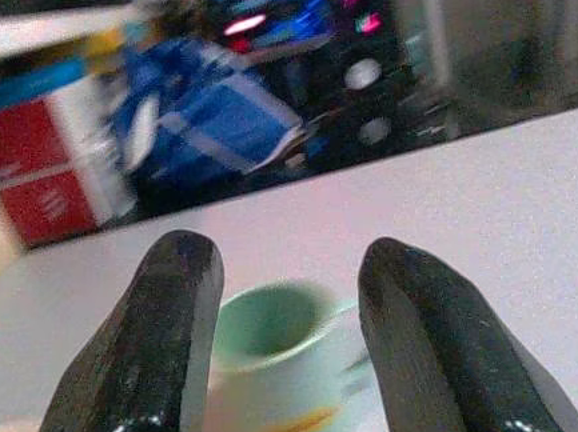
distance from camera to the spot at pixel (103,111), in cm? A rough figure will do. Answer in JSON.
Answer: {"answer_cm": 87}
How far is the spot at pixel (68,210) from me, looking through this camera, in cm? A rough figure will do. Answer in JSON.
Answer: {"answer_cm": 78}
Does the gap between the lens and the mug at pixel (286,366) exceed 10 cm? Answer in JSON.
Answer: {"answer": true}
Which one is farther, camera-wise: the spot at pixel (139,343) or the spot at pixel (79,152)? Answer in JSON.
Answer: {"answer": "spot at pixel (79,152)"}
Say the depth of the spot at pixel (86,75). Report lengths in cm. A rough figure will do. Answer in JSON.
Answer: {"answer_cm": 84}
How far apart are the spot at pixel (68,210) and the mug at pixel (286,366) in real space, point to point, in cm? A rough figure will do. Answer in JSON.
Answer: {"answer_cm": 60}
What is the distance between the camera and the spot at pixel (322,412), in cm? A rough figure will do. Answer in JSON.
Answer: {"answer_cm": 30}
